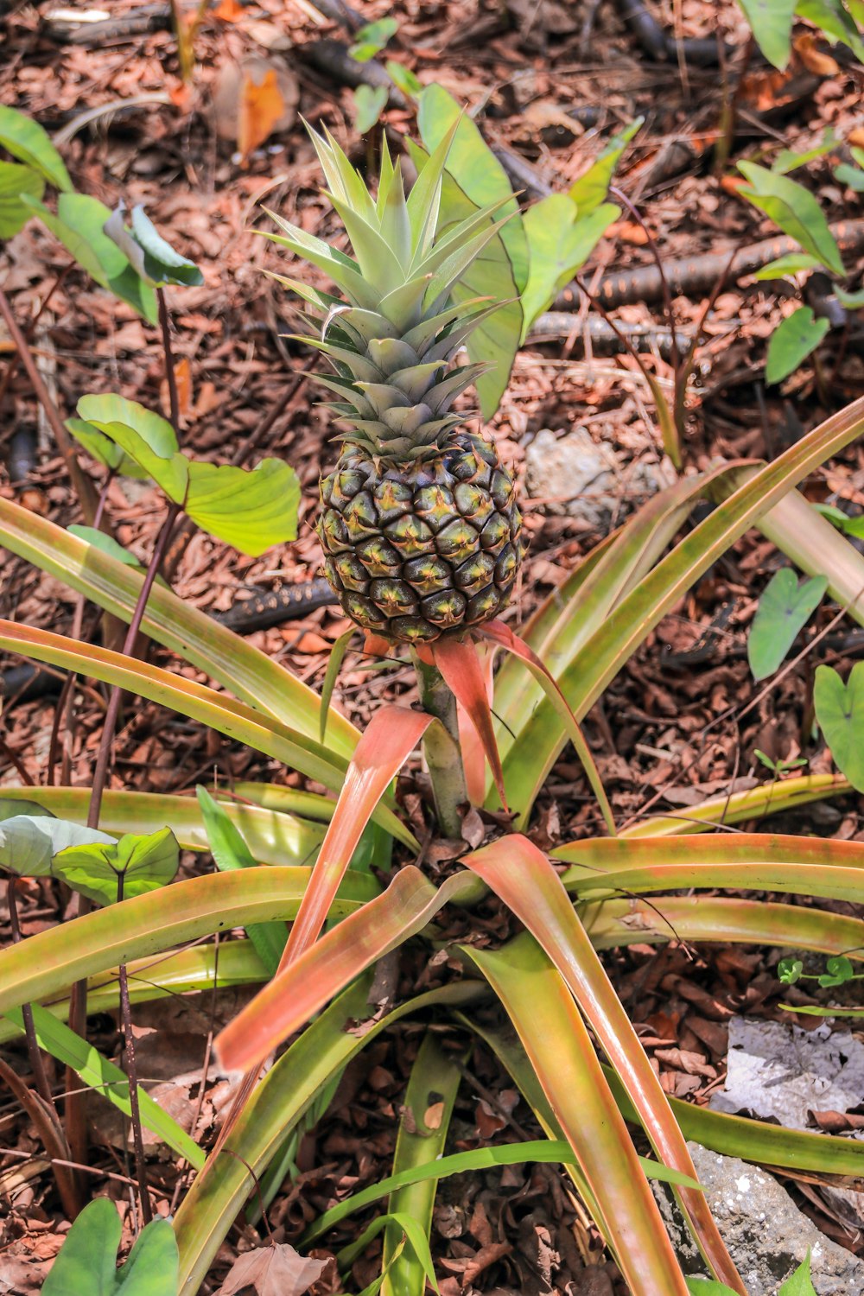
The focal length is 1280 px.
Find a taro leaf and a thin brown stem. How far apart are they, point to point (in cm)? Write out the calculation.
Taro leaf: pixel (483, 285), depth: about 73.8 cm
Thin brown stem: pixel (132, 1081), depth: about 60.6 cm
Gap across the image: about 44.7 cm
Depth gap = 73.8 - 60.6 = 13.2 cm
Total distance = sqrt(gap across the image^2 + depth gap^2) = sqrt(44.7^2 + 13.2^2) = 46.6 cm
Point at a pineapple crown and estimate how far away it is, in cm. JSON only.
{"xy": [393, 301], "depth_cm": 57.0}
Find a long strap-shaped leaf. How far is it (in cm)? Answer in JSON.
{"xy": [591, 596], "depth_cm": 77.6}
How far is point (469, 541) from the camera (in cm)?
58.7
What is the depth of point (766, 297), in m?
1.05
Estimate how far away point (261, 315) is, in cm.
113.8
